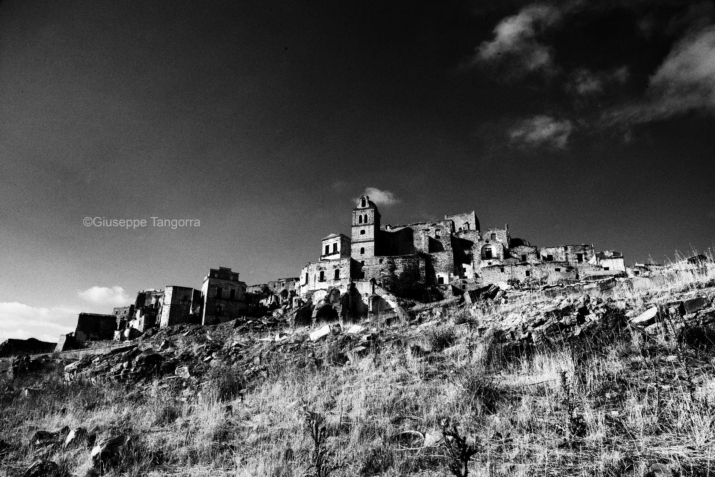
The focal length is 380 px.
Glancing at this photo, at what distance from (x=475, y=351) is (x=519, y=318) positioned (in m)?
1.81

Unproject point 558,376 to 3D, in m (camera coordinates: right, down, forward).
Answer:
(3.56, 2.44, 6.82)

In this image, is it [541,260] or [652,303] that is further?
[541,260]

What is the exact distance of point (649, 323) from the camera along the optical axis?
7930 mm

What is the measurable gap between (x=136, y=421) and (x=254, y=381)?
2.70 m

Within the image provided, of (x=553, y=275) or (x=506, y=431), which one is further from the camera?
(x=553, y=275)

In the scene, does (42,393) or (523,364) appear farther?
(42,393)

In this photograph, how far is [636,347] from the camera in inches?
287

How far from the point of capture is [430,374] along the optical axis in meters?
8.12

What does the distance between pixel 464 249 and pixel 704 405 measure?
1791 inches

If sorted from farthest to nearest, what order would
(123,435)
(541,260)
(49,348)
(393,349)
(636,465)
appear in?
(541,260) > (49,348) > (393,349) > (123,435) > (636,465)

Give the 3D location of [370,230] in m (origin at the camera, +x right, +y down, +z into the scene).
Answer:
(1.68, -1.09, 51.38)

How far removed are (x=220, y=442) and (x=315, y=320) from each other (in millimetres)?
22644

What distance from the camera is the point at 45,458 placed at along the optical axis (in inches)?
253

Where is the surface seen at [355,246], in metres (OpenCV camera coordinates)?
(-0.20, 1.08, 50.78)

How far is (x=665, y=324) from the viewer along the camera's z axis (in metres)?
7.59

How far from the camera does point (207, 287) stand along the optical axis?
44.3m

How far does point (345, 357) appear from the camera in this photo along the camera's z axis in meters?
10.6

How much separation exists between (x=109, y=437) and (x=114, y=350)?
16972 millimetres

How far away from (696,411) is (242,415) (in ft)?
24.0

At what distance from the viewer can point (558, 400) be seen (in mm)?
5949

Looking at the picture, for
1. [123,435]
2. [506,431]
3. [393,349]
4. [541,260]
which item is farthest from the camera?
[541,260]

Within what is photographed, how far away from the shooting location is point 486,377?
23.5 ft
